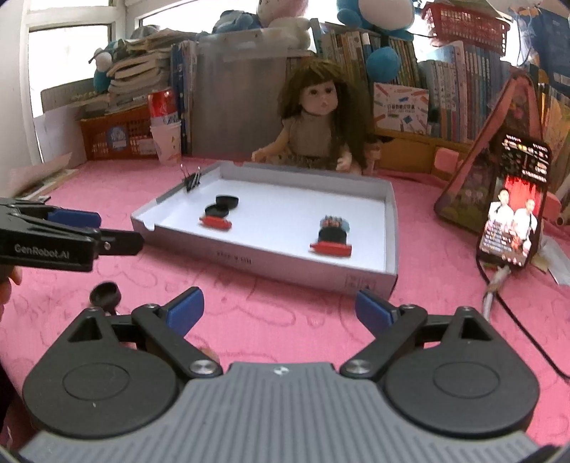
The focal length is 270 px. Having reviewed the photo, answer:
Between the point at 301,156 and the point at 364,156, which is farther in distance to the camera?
the point at 301,156

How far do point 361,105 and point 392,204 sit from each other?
21.5 centimetres

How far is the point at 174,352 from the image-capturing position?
61mm

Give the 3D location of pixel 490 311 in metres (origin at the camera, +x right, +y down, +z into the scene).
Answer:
(0.213, 0.086, 0.201)

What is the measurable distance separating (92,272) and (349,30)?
652mm

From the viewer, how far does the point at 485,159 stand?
27.7cm

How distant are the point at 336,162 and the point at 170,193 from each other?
0.29 meters

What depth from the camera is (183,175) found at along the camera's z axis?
512 mm

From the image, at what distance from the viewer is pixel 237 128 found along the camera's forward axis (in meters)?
0.57

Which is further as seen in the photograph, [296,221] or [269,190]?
[269,190]

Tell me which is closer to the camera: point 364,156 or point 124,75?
point 364,156

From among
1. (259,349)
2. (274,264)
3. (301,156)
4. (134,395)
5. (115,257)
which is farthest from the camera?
(301,156)

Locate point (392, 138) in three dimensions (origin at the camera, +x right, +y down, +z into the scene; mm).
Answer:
(225, -184, 491)

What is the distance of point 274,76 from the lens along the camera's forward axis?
50.9 centimetres

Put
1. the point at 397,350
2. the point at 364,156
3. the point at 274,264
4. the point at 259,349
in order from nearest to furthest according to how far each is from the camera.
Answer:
the point at 397,350 < the point at 259,349 < the point at 274,264 < the point at 364,156

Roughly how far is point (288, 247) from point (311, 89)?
0.932ft

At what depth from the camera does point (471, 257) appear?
0.28 meters

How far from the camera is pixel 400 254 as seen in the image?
290 millimetres

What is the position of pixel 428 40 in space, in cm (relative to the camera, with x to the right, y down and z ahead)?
(36.3, -46.7, 46.3)

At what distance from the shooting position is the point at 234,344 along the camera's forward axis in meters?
0.19

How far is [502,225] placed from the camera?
0.25m

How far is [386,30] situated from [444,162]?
35.5 cm

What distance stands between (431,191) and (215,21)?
763mm
